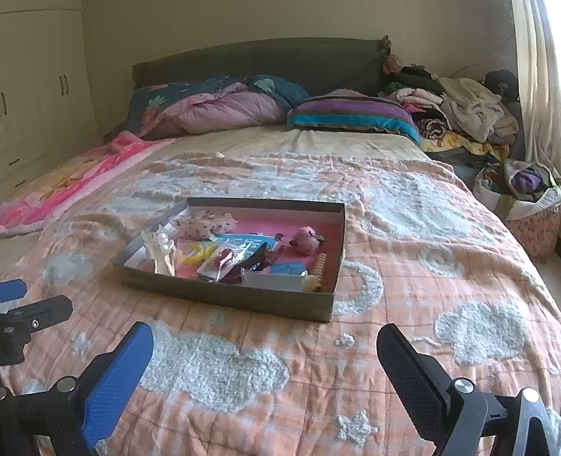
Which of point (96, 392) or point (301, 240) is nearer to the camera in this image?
point (96, 392)

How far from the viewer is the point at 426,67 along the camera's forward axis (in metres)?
1.765

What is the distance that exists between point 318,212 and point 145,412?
39.0 centimetres

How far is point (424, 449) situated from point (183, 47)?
2761 millimetres

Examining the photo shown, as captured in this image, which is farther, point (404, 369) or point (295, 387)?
point (295, 387)

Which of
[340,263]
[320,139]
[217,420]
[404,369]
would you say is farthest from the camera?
[320,139]

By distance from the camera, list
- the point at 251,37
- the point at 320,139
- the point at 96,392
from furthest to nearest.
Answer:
the point at 251,37 → the point at 320,139 → the point at 96,392

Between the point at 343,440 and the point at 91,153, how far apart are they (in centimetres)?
183.2

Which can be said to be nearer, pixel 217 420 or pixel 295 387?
pixel 217 420

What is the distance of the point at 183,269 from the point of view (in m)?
0.376

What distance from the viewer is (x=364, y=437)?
0.176 metres

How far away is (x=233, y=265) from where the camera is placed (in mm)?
356

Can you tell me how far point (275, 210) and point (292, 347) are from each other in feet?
0.896

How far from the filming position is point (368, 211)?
508mm

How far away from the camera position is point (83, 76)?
81.63 inches

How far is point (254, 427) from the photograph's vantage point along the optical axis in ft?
0.625

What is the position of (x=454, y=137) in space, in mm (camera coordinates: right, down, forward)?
(1060, -566, 1391)

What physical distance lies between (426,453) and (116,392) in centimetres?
24.0

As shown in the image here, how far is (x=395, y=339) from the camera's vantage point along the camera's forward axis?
0.309 feet

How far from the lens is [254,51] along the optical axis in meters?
1.890

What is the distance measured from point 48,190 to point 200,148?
681 millimetres

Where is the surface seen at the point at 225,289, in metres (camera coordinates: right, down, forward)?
(-0.061, 0.068, 0.298)

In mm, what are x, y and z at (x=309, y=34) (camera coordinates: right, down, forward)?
(257, -1583, 1866)
